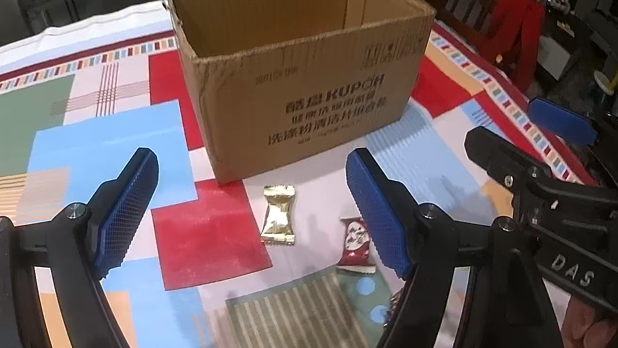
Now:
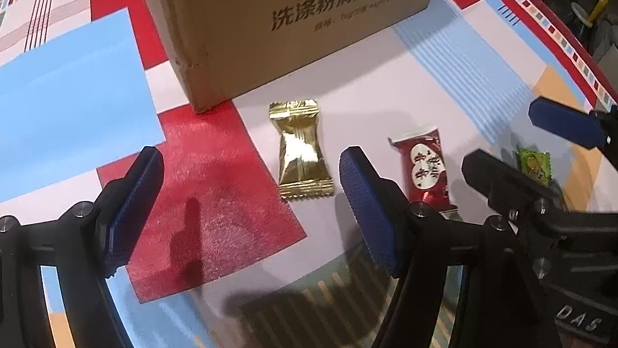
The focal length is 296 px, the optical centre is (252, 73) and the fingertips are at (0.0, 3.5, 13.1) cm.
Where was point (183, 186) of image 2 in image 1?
[204, 227]
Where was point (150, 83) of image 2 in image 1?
[191, 161]
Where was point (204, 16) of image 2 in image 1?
[228, 139]
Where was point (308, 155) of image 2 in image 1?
[282, 220]
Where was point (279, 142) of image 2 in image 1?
[266, 209]
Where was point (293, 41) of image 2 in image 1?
[283, 150]
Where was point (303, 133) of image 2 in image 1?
[281, 206]
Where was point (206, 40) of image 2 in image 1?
[228, 152]
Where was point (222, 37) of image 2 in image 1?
[238, 148]
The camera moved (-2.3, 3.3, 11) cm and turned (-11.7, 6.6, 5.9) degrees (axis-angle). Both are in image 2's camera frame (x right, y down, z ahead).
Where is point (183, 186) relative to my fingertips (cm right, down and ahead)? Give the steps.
In image 1: (204, 227)
Lens distortion: too large to triangulate
Estimated depth ≈ 15.4 cm
Right of the camera ≈ -3.8 cm
Down from the camera ≈ 6.3 cm
Offset = (right, down, depth) - fingertips = (-3.8, 6.3, 15.4) - (0.0, 3.5, 13.1) = (-3.8, 2.8, 2.3) cm
Between the fingers? no
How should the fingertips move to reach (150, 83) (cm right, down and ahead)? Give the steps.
In image 1: (191, 161)
Lens distortion: too large to triangulate
Estimated depth ≈ 20.0 cm
Right of the camera ≈ -7.2 cm
Down from the camera ≈ 0.7 cm
Offset = (right, down, depth) - fingertips = (-7.2, 0.7, 20.0) - (0.0, 3.5, 13.1) = (-7.2, -2.8, 6.9) cm
Between the fingers? no
